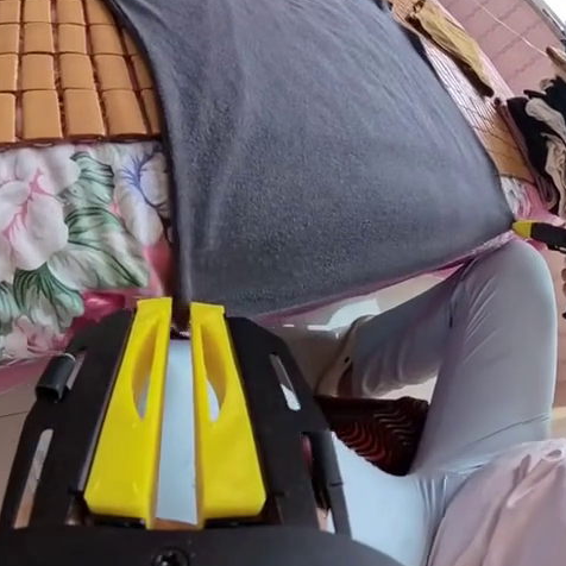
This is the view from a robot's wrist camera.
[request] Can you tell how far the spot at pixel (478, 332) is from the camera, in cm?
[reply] about 48 cm
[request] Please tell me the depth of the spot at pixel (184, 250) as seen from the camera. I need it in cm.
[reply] about 16 cm
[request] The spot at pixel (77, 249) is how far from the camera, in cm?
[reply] about 13 cm
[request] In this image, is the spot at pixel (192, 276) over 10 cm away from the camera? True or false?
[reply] true
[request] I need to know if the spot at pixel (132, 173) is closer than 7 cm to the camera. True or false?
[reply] false
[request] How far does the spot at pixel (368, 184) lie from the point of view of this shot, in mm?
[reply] about 252 mm
